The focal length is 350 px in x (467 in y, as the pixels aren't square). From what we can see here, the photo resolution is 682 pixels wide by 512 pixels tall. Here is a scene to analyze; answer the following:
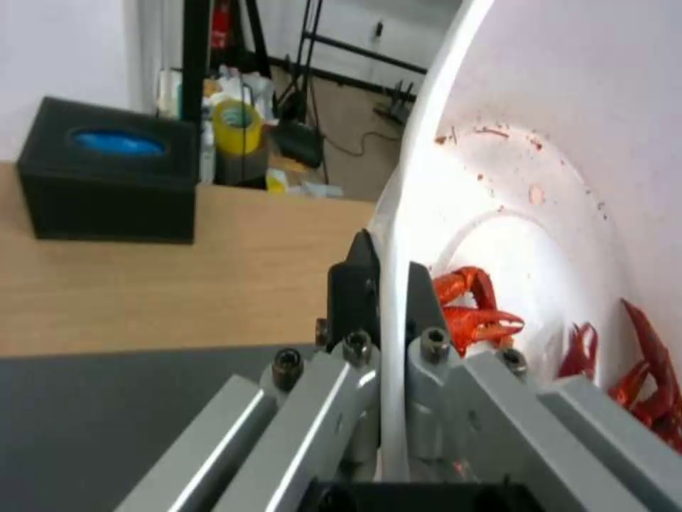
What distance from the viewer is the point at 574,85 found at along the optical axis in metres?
0.187

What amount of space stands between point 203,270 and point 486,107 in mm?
451

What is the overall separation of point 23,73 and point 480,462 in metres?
0.651

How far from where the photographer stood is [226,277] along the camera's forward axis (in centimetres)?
53.4

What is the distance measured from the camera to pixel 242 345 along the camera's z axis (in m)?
0.482

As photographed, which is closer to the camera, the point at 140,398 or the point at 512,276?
the point at 512,276

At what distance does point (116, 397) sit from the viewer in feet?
1.294

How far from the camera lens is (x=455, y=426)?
9.0cm

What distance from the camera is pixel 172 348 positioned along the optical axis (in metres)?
0.447

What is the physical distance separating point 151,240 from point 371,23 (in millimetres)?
2792

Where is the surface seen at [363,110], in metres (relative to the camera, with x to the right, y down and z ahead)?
(0.195, -0.923, 2.901)

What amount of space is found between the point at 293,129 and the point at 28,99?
162.2 centimetres

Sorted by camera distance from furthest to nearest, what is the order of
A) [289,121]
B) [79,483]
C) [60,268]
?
[289,121] > [60,268] > [79,483]

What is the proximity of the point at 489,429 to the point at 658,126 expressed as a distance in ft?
0.615

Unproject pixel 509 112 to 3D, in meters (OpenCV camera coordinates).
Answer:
(0.097, -0.062, 0.198)

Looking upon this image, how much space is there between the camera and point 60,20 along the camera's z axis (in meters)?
0.452

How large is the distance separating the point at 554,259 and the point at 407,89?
3.269 metres

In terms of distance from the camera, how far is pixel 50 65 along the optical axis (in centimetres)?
47.5

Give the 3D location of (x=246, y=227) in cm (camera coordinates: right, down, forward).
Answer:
(-16.4, -3.9, 60.7)

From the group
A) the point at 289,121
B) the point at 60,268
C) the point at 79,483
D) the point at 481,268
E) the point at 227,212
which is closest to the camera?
the point at 481,268

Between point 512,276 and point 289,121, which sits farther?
point 289,121

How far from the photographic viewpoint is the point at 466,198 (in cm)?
20.7
